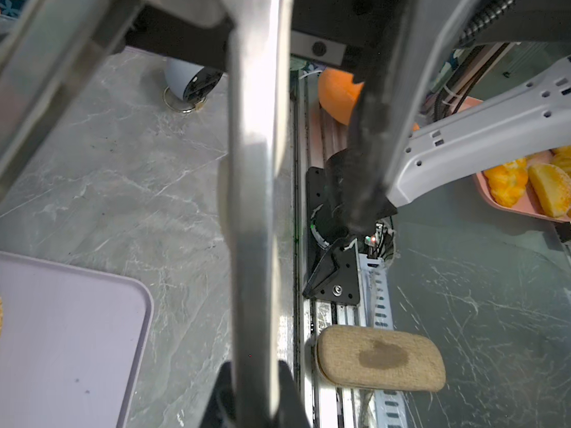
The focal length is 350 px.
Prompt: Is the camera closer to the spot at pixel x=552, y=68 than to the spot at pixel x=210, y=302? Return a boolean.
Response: True

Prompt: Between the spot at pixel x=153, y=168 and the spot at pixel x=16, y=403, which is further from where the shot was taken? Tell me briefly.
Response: I think the spot at pixel x=153, y=168.

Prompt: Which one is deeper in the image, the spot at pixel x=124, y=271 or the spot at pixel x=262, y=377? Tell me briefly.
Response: Probably the spot at pixel x=124, y=271.

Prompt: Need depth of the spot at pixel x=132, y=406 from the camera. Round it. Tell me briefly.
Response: That's 0.35 m.

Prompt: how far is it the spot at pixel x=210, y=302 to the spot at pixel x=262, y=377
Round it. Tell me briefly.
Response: ~0.37 m

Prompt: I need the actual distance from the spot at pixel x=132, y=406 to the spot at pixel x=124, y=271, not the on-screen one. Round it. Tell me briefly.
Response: Close to 0.13 m.

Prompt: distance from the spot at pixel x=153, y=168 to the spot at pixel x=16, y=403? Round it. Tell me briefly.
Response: Somewhere around 0.28 m.

